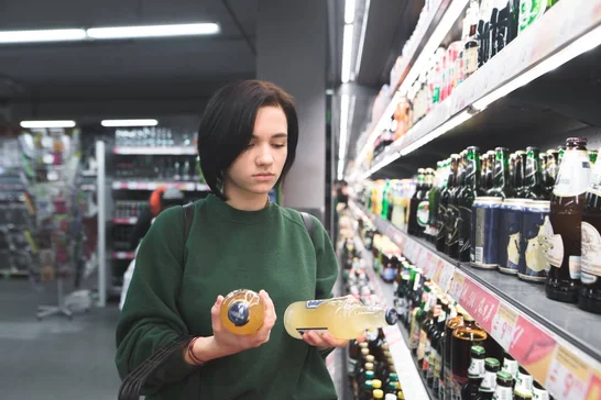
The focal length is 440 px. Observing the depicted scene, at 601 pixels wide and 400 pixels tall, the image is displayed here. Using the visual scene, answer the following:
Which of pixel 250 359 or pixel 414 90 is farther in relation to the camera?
pixel 414 90

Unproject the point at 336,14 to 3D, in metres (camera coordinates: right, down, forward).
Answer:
(0.42, -2.21, 5.26)

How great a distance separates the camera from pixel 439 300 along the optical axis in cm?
213

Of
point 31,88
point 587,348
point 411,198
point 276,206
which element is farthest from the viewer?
point 31,88

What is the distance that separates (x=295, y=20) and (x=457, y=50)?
7.62 feet

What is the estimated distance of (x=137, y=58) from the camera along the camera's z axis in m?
8.30

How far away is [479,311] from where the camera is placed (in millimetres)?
1068

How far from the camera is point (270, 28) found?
12.5 ft

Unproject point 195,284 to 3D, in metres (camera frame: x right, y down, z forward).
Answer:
(-0.26, 0.21, 1.08)

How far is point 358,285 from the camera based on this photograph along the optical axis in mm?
4618

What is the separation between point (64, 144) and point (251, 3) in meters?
3.29

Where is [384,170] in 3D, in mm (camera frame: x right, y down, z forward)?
(891, -308, 4690)

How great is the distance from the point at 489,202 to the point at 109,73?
959 cm

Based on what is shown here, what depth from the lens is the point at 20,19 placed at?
665cm

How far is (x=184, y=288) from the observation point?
1088 mm

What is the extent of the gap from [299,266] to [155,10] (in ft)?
20.6

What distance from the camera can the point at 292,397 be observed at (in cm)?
111

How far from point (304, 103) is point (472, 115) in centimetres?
258

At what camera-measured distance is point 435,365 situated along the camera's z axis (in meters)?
1.78

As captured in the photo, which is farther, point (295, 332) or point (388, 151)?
point (388, 151)

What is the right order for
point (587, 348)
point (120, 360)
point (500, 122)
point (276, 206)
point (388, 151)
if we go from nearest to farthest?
point (587, 348), point (120, 360), point (276, 206), point (500, 122), point (388, 151)

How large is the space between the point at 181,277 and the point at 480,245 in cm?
88

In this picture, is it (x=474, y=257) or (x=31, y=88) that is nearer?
(x=474, y=257)
